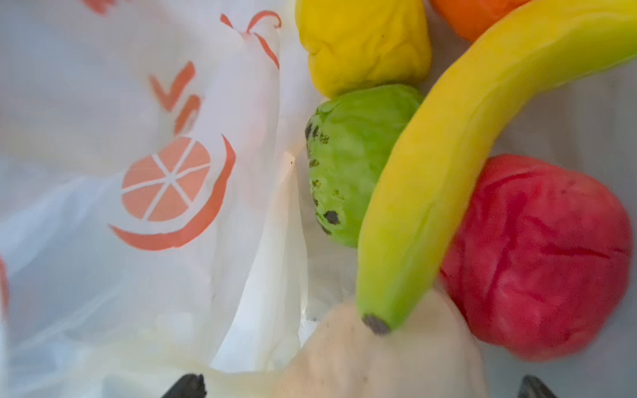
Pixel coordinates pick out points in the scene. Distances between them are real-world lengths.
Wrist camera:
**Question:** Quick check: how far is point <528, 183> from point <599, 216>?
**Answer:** 1.0in

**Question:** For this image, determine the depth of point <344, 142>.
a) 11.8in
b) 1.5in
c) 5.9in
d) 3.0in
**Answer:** c

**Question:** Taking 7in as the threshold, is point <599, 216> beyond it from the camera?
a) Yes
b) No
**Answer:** b

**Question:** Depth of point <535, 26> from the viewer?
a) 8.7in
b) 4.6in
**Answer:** b

